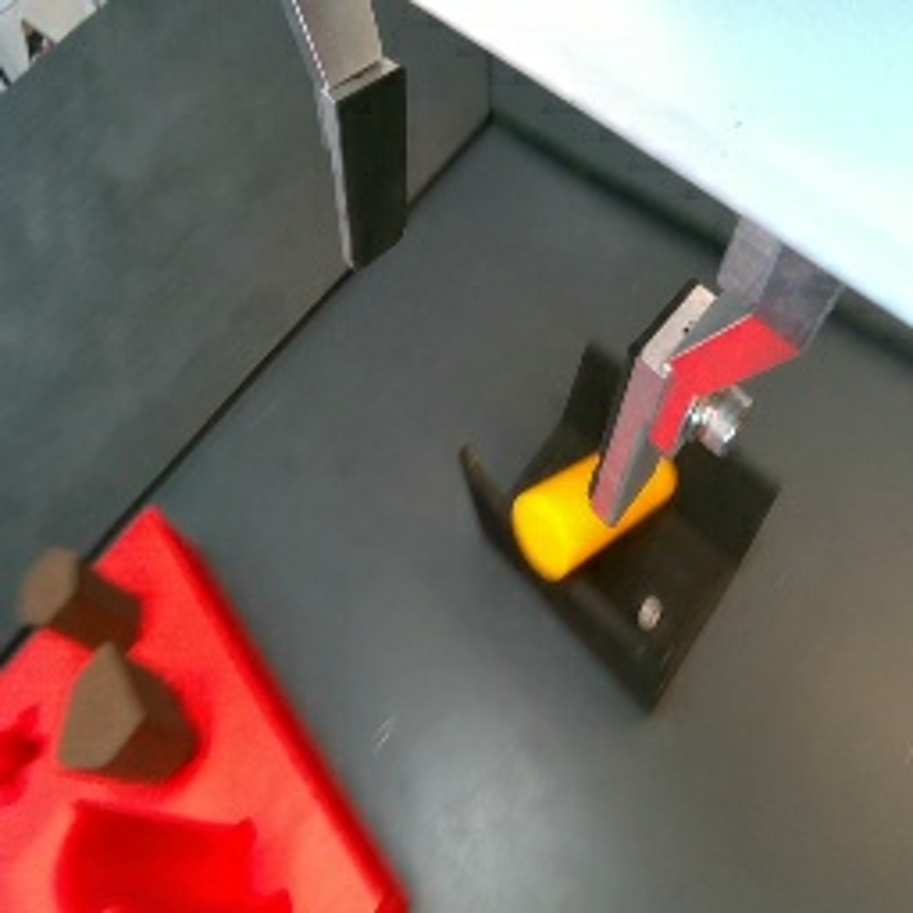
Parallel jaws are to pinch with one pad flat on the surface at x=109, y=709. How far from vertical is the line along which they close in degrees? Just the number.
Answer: 1
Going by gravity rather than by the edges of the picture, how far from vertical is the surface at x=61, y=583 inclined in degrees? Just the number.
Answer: 88
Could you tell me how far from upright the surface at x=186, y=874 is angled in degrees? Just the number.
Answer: 4
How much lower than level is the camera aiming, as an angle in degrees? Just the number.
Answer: 57
